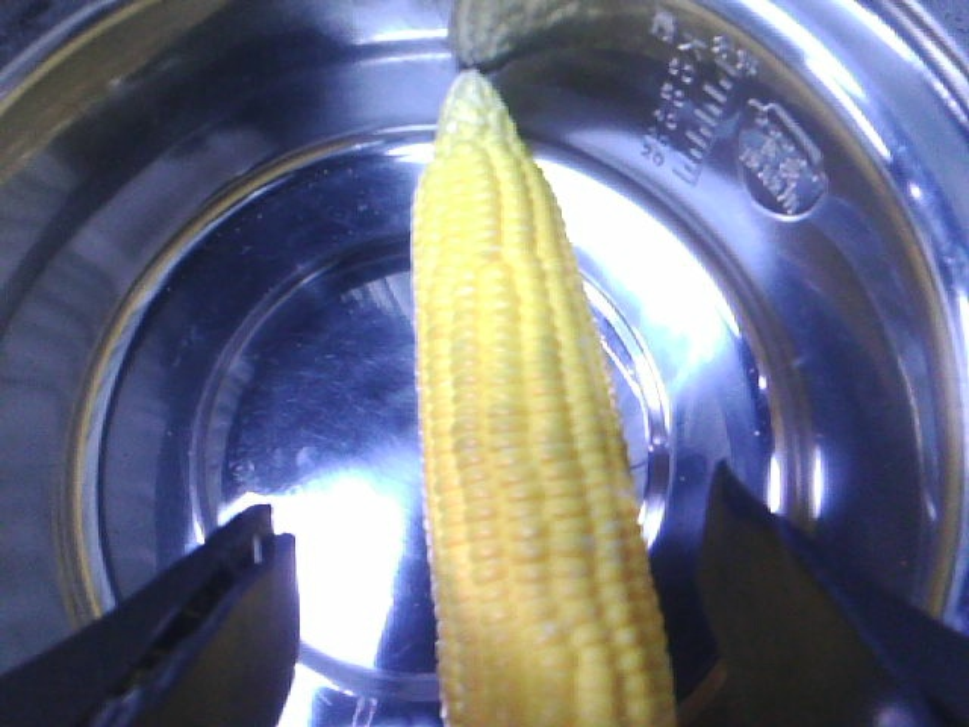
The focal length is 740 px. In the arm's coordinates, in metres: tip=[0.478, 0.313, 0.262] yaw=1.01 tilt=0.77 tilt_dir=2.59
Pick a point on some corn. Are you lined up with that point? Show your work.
Corn: at (550, 621)
Where the gripper would land, going straight down: (501, 576)
Offset right in the picture ≈ 0.009 m
Offset up in the picture ≈ -0.009 m
Picture right, in the arm's axes = (cos(yaw), sin(yaw)) = (cos(1.01), sin(1.01)) = (0.532, 0.847)
Picture up, in the arm's axes = (-sin(yaw), cos(yaw)) = (-0.847, 0.532)
Move = offset right * picture right + offset up * picture up = 0.009 * (0.532, 0.847) + (-0.009) * (-0.847, 0.532) = (0.012, 0.003) m
Target = tip + move = (0.478, 0.313) + (0.012, 0.003) = (0.490, 0.316) m
Distance to move = sqrt(0.012^2 + 0.003^2) = 0.012 m
Lined up (within 0.02 m)? 0.012 < 0.02, so yes
